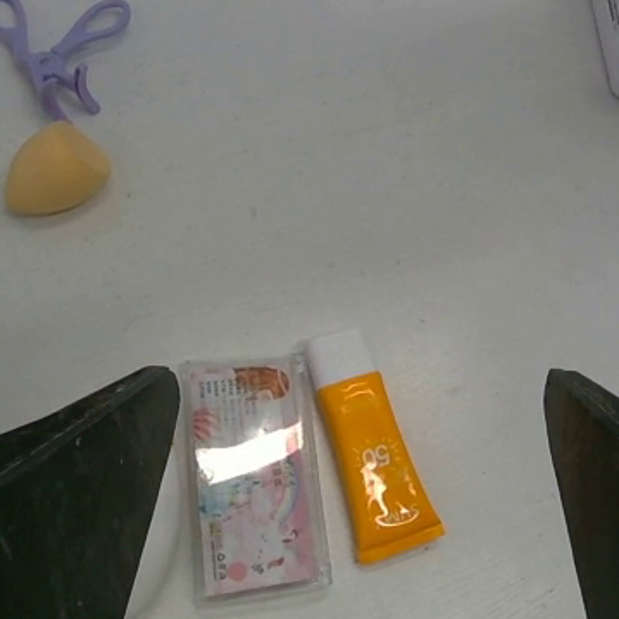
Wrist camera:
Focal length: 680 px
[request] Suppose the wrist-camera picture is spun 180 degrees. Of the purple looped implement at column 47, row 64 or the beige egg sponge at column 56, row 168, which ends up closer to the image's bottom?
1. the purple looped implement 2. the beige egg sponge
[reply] 1. the purple looped implement
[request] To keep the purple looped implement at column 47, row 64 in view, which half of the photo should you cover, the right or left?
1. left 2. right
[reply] 2. right
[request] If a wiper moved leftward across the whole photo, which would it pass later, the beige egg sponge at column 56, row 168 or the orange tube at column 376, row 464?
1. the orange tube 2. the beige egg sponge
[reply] 2. the beige egg sponge
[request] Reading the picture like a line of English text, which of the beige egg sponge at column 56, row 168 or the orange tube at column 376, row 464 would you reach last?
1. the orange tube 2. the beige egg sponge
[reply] 1. the orange tube
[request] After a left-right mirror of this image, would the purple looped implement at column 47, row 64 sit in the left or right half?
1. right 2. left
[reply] 1. right
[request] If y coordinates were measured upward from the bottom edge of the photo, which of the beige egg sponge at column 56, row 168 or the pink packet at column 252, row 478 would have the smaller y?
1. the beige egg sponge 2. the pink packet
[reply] 2. the pink packet
